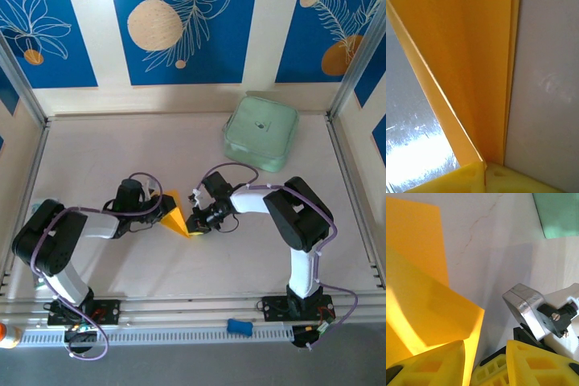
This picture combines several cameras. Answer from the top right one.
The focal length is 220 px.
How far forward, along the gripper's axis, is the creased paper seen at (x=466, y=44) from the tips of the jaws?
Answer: 0.2 inches
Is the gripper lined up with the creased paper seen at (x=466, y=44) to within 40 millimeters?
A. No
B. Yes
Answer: A
